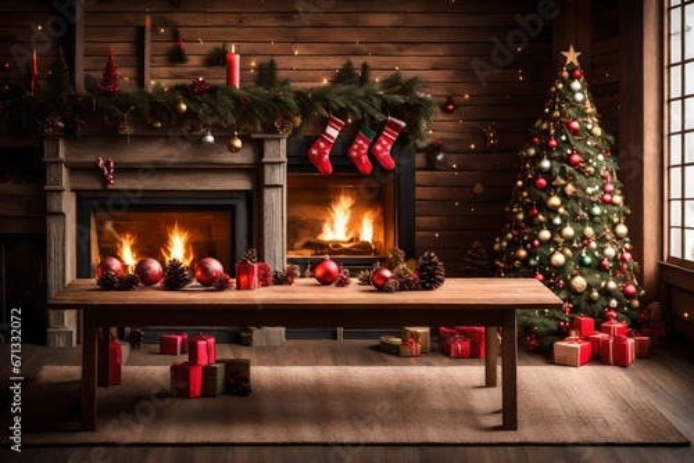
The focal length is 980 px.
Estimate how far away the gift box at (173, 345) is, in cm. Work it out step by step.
Opposite edges: (159, 344), (186, 344)
True size ≈ 18.6 cm
Size in the image = 186 - 159 = 27 px
Depth = focal length × true size / size in the image = 980 × 18.6 / 27 = 675.1 cm
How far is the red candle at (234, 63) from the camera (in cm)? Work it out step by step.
Opposite edges: (233, 43), (233, 87)
True size ≈ 29.2 cm
Size in the image = 87 - 43 = 44 px
Depth = focal length × true size / size in the image = 980 × 29.2 / 44 = 650.4 cm
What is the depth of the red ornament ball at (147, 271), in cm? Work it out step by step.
Opposite edges: (134, 271), (163, 271)
True size ≈ 15.4 cm
Size in the image = 163 - 134 = 29 px
Depth = focal length × true size / size in the image = 980 × 15.4 / 29 = 520.4 cm
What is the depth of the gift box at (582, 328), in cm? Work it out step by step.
Opposite edges: (583, 316), (583, 338)
True size ≈ 15.0 cm
Size in the image = 338 - 316 = 22 px
Depth = focal length × true size / size in the image = 980 × 15.0 / 22 = 668.2 cm
